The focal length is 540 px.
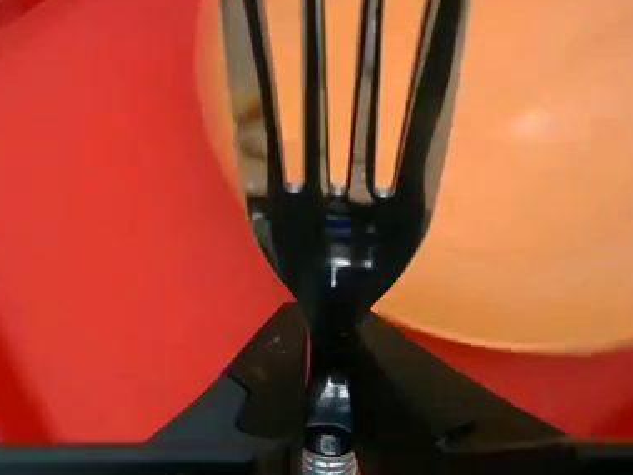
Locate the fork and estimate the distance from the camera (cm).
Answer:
(345,240), 8.9 cm

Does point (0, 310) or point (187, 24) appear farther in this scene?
point (187, 24)

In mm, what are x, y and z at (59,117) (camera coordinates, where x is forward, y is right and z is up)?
(261, -130, 60)

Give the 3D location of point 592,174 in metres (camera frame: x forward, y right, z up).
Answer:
(0.249, 0.122, 0.028)

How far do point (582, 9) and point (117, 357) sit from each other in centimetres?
27.2

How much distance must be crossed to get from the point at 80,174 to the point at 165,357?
99 mm

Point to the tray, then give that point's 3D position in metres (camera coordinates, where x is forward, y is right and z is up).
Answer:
[55,212], at (0.252, -0.126, 0.012)

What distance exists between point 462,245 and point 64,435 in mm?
194

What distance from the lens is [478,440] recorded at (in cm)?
5.5

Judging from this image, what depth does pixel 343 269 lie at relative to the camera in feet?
0.29

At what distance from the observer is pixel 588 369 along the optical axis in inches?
9.37

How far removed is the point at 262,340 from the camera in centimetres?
8.2

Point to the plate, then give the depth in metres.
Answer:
(573,110), 0.256 metres

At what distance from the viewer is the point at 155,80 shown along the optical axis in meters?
0.27

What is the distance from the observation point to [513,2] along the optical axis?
267 millimetres

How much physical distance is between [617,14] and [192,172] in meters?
0.21

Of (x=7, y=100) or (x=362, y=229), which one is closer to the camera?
(x=362, y=229)

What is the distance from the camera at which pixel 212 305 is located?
24.3 cm

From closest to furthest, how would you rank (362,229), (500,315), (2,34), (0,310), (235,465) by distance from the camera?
(235,465), (362,229), (500,315), (0,310), (2,34)

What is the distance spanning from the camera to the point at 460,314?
214 millimetres
